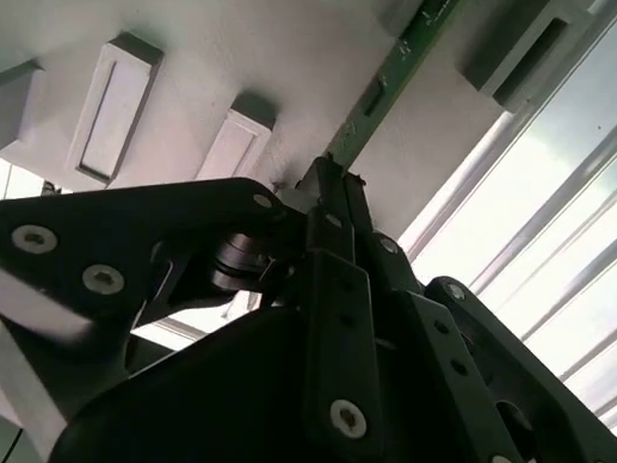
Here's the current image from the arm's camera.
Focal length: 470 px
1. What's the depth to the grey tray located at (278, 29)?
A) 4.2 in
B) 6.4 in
B) 6.4 in
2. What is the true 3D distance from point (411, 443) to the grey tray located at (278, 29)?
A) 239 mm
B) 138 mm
B) 138 mm
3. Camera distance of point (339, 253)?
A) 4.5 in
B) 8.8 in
A) 4.5 in
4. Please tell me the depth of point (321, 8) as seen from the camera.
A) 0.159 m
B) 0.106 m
A) 0.159 m
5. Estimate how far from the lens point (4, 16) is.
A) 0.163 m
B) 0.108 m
A) 0.163 m
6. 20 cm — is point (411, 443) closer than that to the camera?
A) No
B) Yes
B) Yes
